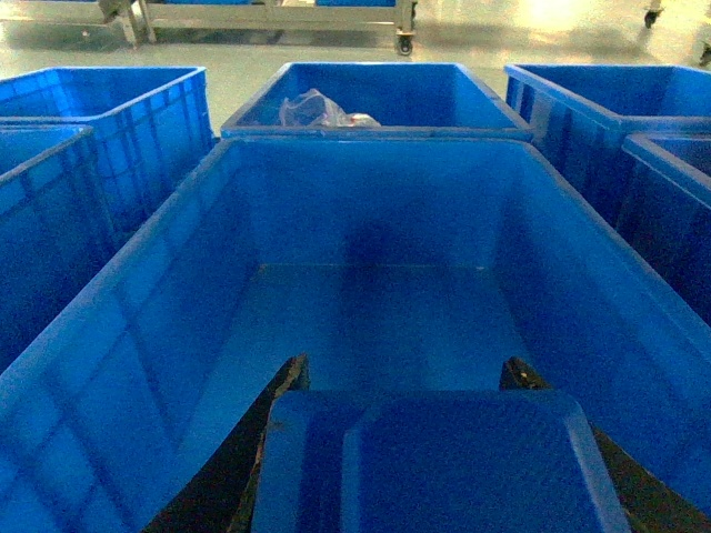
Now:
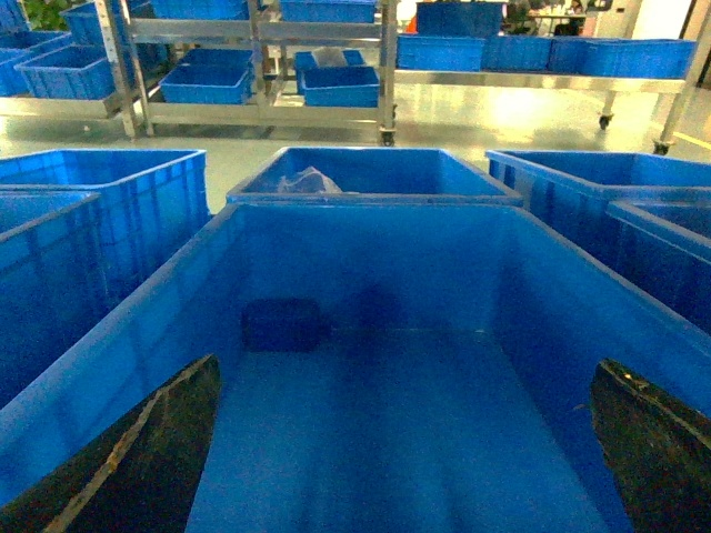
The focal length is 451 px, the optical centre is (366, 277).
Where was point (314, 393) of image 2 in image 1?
[312, 332]
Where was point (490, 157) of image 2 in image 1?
[509, 73]
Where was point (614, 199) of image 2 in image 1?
[632, 132]
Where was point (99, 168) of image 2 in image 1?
[97, 87]
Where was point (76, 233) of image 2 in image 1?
[72, 172]
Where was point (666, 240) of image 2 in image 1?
[679, 184]
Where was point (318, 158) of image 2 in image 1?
[323, 75]
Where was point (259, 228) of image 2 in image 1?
[255, 164]
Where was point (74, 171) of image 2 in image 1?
[73, 91]
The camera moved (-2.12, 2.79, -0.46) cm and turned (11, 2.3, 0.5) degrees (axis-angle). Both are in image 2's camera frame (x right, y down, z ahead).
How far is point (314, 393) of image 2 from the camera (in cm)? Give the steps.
In image 1: (312, 332)
Lens distortion: small
Without the rotation = (312, 332) rotated by (-11, -2.3, -0.5) degrees = (292, 424)
Parallax in y = 424 - 393 = 31 px
Pixels from centre = 424 - 277 = 147 px
Depth = (focal length · move down - pixels from centre · move ahead) / parallax = (451 · 2.79 - 147 · (-0.46)) / 31 = (1258.29 - (-67.62)) / 31 = 1325.91 / 31 = 42.8 cm
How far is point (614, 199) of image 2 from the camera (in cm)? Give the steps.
In image 1: (632, 132)
Lens distortion: small
Without the rotation = (632, 132) rotated by (-11, -2.3, -0.5) degrees = (597, 223)
Parallax in y = 223 - 199 = 24 px
Pixels from centre = 223 - 277 = -54 px
Depth = (focal length · move down - pixels from centre · move ahead) / parallax = (451 · 2.79 - (-54) · (-0.46)) / 24 = (1258.29 - 24.84) / 24 = 1233.45 / 24 = 51.4 cm
